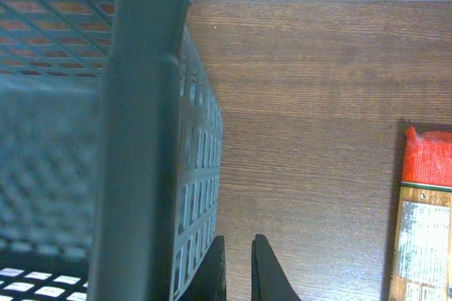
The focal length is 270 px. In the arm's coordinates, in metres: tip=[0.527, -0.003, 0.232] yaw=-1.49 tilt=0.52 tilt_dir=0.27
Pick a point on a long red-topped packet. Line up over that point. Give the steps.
Long red-topped packet: at (443, 218)
Where the gripper would land: (265, 195)
Offset right in the image ≈ 0.183 m
Offset up in the image ≈ -0.019 m
Image right, in the arm's axes = (cos(yaw), sin(yaw)) = (cos(-1.49), sin(-1.49)) = (0.081, -0.997)
Image up, in the arm's axes = (-sin(yaw), cos(yaw)) = (0.997, 0.081)
Move = offset right × image right + offset up × image up = 0.183 × (0.081, -0.997) + (-0.019) × (0.997, 0.081) = (-0.004, -0.184) m
Goal = tip + move = (0.527, -0.003) + (-0.004, -0.184) = (0.523, -0.187) m
Length of the move = √((-0.004)² + (-0.184)²) = 0.184 m
Lined up already (within 0.02 m)? 0.184 ≥ 0.02, so no
